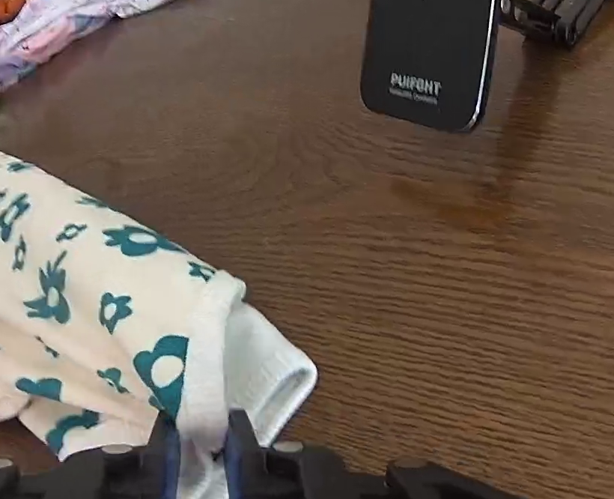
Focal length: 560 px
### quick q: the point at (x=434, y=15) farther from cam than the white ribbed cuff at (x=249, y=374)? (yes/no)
yes

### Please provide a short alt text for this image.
A dark gripper at a patterned cloth item on a brown wood-grain surface.

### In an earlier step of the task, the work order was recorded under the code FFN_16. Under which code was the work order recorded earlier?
FFN_16

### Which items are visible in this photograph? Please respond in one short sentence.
A cream garment with a green floral print, a pastel cloth, a black object with pale lettering, part of a dark gripper and a brown wood-grain surface are visible.

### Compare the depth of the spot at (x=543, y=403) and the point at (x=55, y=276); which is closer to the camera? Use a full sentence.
Depth-wise, of the spot at (x=543, y=403) and the point at (x=55, y=276), the nearer is the spot at (x=543, y=403).

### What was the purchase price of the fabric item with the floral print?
The photograph cannot show its price.

